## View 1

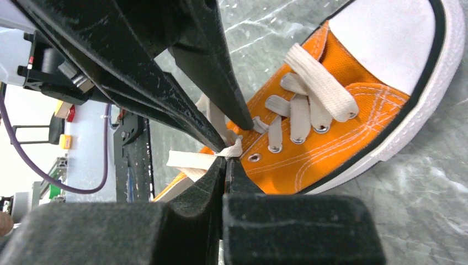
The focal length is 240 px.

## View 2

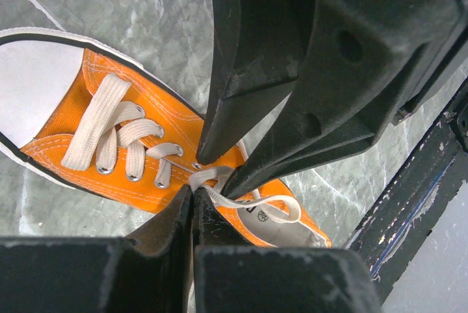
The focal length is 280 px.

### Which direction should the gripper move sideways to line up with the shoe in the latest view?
left

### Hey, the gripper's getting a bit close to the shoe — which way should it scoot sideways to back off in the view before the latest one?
left

